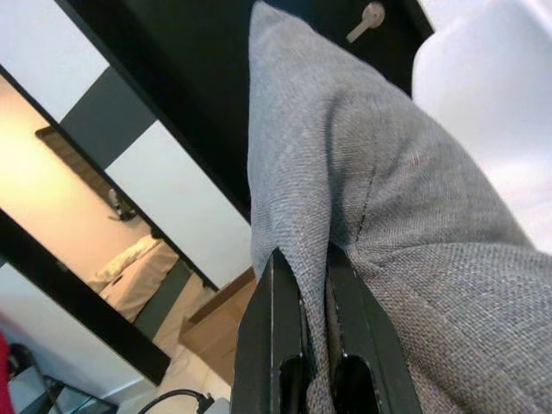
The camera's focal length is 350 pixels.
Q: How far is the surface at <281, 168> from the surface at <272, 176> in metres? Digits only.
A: 0.004
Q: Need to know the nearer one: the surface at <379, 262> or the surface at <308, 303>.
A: surface at <308, 303>
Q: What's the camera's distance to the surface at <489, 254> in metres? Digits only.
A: 0.091
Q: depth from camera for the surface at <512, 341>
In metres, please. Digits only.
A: 0.070
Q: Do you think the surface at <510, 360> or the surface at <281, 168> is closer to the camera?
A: surface at <510, 360>
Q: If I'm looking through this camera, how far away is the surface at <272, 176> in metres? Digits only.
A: 0.107
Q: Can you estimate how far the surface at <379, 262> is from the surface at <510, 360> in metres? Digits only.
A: 0.039
